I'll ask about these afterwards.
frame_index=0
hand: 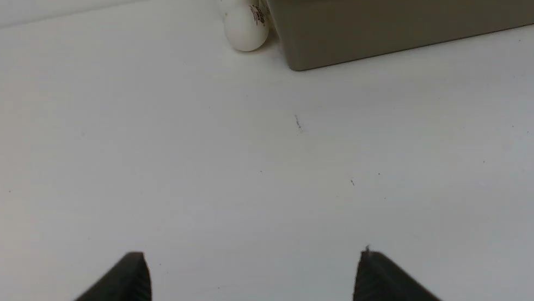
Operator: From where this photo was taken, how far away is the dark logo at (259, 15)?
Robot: 44.5 centimetres
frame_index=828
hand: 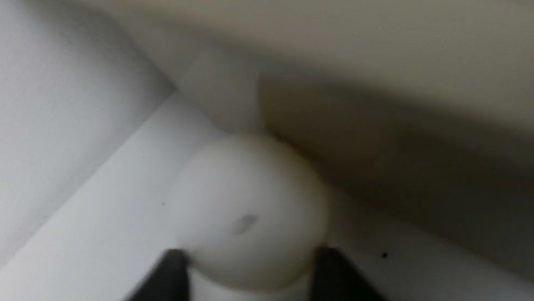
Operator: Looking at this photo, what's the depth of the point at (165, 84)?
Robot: 19.7 centimetres
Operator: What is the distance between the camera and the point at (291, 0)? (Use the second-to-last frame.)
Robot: 35.7 centimetres
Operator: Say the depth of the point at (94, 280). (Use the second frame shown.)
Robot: 15.1 centimetres
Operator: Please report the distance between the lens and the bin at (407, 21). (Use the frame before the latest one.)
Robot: 39.9 centimetres
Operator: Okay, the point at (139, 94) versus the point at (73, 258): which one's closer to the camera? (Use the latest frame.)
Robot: the point at (73, 258)
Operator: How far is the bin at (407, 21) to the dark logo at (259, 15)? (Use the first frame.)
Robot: 12.8 centimetres
